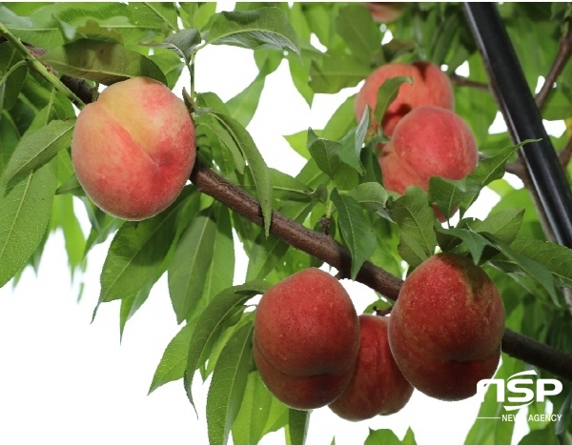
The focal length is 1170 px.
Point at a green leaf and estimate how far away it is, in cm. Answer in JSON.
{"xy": [216, 323], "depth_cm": 72.4}
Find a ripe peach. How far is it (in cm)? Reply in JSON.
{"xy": [446, 327], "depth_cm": 66.8}
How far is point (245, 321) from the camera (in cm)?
77.3
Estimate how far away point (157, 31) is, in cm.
74.0
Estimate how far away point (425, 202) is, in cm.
68.3
